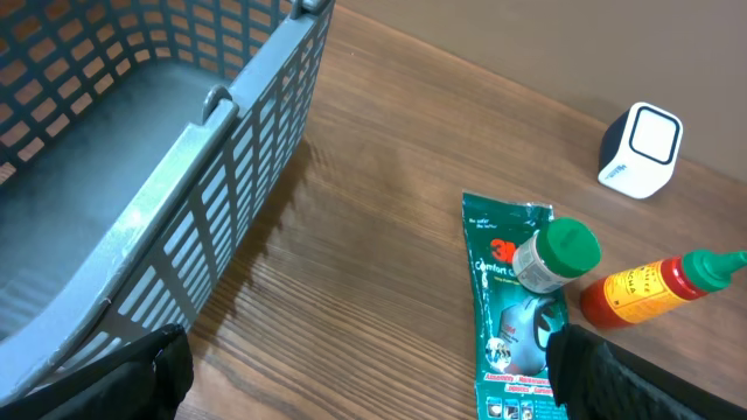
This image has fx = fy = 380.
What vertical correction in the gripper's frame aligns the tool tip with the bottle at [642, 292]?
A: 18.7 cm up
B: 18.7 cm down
B
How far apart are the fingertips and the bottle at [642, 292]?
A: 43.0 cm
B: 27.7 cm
A
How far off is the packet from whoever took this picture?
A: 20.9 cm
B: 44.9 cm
B
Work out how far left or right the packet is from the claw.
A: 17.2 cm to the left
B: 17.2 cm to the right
B
